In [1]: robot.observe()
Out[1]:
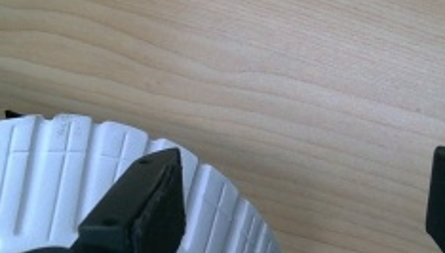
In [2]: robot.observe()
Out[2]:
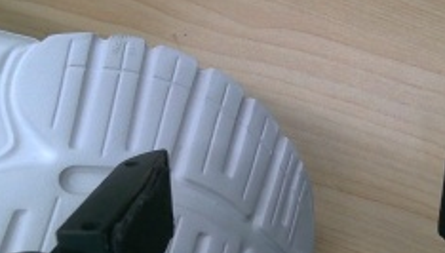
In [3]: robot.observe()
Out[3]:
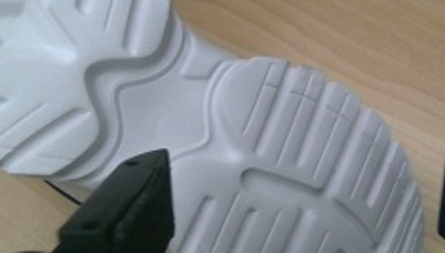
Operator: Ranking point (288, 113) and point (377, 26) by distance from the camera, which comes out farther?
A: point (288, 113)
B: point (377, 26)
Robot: B
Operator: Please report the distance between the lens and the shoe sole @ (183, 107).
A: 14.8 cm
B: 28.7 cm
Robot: A
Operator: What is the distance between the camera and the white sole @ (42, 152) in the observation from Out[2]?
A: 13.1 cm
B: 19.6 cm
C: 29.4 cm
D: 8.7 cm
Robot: A
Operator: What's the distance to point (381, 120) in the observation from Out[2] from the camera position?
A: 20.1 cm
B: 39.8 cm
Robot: A
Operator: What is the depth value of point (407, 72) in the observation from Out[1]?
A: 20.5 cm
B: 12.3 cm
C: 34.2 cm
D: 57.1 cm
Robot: A
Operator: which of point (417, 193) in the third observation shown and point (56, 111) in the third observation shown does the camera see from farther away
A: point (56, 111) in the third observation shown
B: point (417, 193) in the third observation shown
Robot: B
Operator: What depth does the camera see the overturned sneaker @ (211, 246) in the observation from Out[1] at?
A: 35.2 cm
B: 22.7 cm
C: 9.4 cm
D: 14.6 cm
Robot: D
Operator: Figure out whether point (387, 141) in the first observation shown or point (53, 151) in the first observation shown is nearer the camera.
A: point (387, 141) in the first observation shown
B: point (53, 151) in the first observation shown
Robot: B
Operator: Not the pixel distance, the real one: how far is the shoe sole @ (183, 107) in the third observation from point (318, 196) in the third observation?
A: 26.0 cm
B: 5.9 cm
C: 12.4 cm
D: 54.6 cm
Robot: B
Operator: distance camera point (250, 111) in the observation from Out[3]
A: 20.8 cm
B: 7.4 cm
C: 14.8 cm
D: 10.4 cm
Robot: C
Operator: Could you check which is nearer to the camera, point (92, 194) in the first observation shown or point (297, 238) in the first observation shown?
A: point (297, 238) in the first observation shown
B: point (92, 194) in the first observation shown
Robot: B
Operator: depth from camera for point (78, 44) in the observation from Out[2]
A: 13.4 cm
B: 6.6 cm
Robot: A
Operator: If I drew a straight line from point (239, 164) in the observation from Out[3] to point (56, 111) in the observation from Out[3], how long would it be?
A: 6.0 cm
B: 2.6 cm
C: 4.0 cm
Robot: A
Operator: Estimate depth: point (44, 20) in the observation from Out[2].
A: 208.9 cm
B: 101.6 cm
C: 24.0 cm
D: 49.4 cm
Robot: C
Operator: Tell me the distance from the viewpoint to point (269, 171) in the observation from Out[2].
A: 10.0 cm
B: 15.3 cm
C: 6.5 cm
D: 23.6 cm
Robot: B
